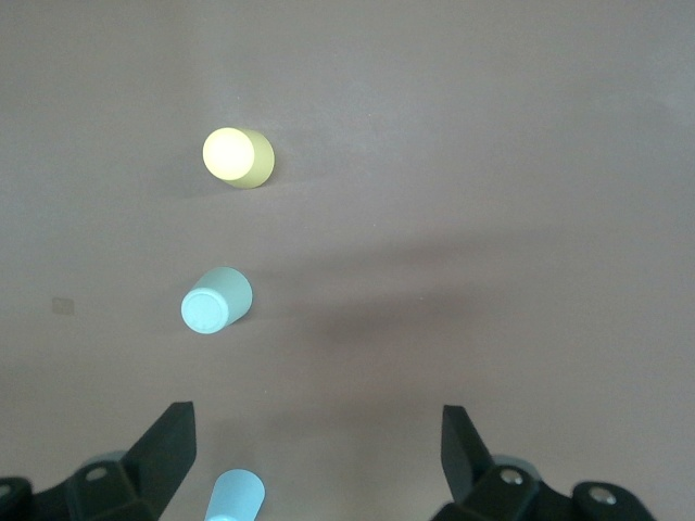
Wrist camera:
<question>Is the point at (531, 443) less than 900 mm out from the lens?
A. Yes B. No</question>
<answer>A.</answer>
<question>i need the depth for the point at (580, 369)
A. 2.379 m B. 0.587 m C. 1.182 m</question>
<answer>B.</answer>
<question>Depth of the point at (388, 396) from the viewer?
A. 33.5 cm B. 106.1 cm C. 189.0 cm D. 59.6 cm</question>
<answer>D.</answer>
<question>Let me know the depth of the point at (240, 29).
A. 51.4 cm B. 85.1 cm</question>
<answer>A.</answer>
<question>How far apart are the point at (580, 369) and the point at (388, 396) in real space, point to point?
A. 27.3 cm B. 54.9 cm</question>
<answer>A.</answer>
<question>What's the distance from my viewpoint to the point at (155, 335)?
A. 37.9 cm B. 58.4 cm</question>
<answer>B.</answer>
